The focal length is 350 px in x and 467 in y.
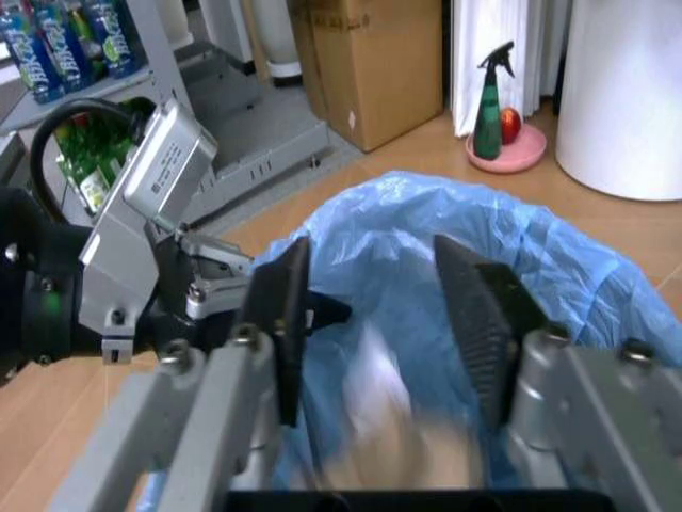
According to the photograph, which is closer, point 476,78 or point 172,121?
point 172,121

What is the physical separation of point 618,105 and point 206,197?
1.041m

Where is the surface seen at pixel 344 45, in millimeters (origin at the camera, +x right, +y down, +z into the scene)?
(23, -484, 1041)

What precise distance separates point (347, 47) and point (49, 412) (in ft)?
3.347

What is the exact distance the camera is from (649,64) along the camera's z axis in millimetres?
649

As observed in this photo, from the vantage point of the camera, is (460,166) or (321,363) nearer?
(321,363)

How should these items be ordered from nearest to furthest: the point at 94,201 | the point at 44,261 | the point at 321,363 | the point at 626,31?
the point at 44,261 < the point at 321,363 < the point at 626,31 < the point at 94,201

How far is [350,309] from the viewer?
0.738 ft

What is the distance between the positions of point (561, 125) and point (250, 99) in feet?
4.615

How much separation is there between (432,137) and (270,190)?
0.560 metres

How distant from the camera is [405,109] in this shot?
116.7cm

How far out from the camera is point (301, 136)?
3.679 feet

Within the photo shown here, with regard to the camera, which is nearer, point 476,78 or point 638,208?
point 638,208

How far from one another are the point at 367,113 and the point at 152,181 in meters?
1.034

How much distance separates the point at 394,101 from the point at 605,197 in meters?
0.626

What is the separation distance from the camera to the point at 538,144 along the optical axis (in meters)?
0.940

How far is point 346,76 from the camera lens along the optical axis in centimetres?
110.0

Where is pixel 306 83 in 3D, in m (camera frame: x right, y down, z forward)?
(-0.129, -0.542, 1.426)

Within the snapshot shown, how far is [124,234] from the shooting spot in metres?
0.149

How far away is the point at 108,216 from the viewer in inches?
5.68

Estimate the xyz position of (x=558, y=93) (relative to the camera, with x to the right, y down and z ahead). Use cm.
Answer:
(72.8, -40.4, 111.5)

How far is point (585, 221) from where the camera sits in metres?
0.755

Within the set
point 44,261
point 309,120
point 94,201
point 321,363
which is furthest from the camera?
point 309,120
